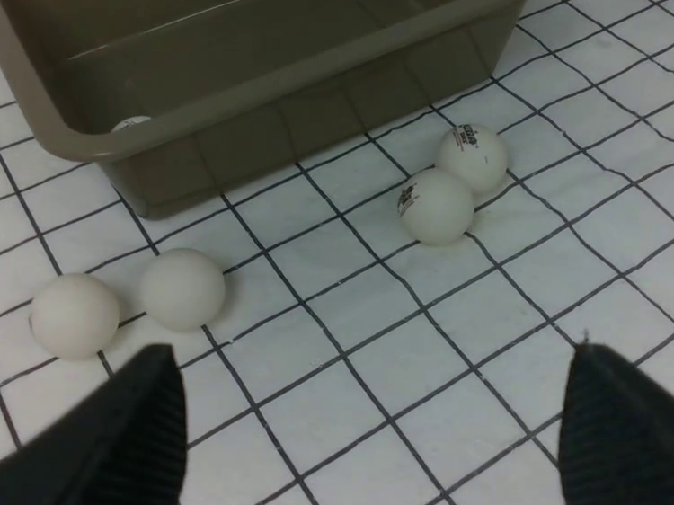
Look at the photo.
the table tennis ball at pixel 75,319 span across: 1.5 inches
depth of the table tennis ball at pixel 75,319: 14.6 inches
